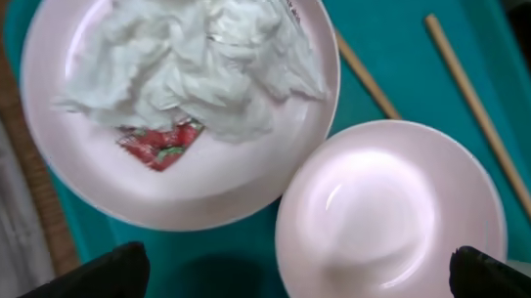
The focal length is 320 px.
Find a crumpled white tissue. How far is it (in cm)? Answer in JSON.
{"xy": [192, 50], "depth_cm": 15.6}
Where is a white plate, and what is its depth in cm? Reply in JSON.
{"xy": [183, 200], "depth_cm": 19.9}
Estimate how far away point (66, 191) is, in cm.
19.0
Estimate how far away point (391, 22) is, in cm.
21.9
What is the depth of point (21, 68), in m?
0.186
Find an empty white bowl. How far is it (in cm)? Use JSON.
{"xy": [388, 214], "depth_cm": 19.9}
